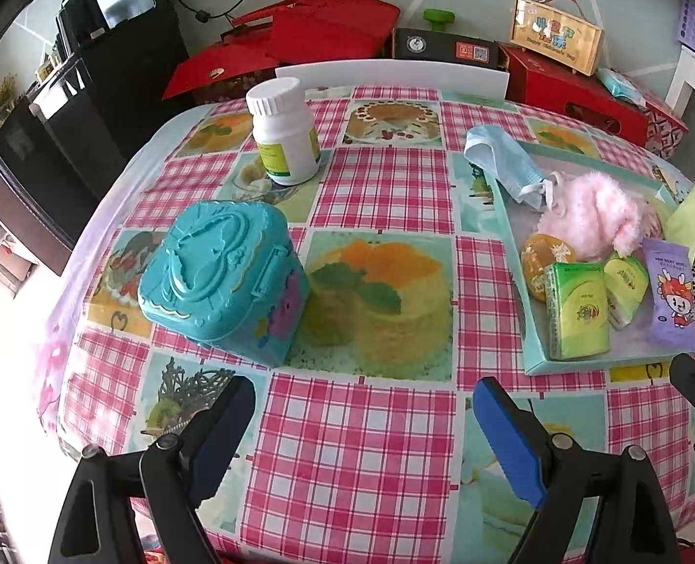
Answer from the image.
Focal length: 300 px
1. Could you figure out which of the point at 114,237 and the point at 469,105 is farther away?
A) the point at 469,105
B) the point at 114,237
A
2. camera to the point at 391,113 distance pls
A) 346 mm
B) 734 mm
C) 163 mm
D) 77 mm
A
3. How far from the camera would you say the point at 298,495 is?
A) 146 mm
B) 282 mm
A
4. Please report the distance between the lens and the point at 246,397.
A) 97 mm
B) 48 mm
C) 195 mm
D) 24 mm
A
